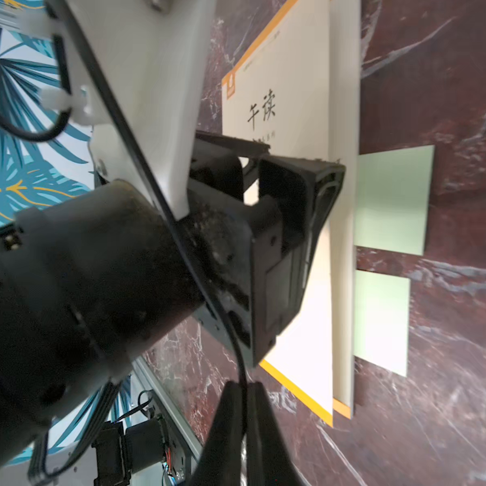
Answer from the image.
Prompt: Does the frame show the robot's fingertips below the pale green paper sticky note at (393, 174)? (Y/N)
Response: Y

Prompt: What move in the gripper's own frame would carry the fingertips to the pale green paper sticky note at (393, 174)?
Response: right: 83 mm, up: 50 mm, forward: 89 mm

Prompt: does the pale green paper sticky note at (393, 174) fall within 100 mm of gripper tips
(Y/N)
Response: N

